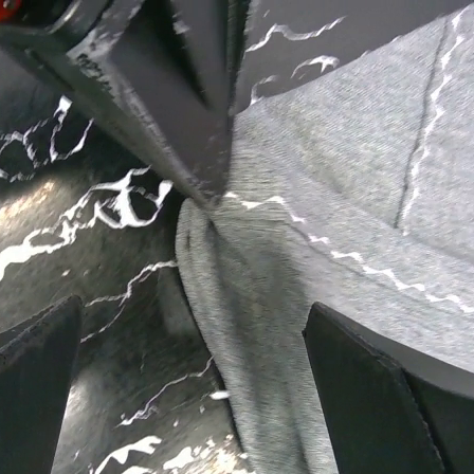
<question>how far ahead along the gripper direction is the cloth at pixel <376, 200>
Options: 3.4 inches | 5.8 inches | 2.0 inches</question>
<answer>3.4 inches</answer>
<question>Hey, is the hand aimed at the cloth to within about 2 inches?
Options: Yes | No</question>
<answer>No</answer>
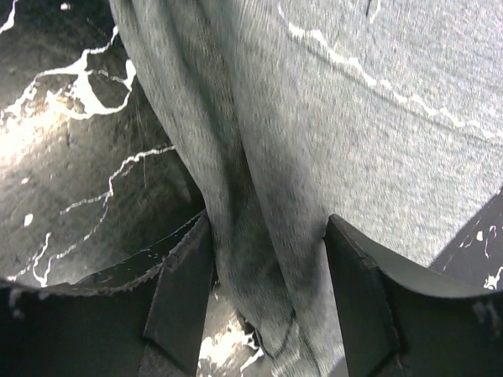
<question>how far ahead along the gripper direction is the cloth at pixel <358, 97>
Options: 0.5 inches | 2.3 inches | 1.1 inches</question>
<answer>2.3 inches</answer>
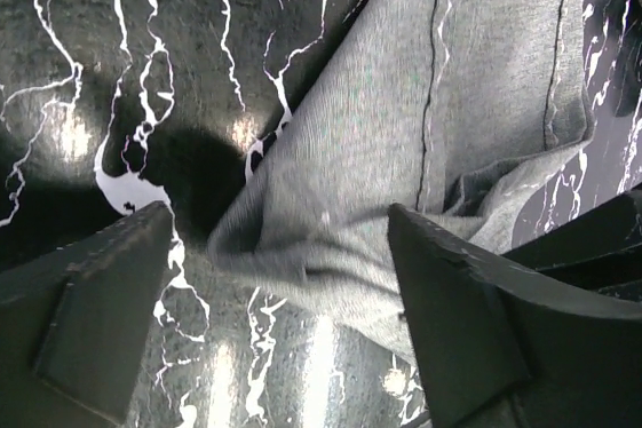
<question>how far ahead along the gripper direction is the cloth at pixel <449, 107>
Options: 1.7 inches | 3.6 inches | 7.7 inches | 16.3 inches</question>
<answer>3.6 inches</answer>
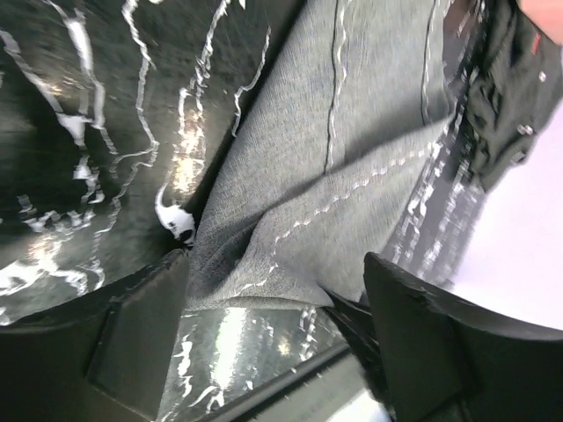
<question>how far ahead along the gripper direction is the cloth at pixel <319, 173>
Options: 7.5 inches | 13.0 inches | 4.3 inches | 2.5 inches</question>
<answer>4.3 inches</answer>
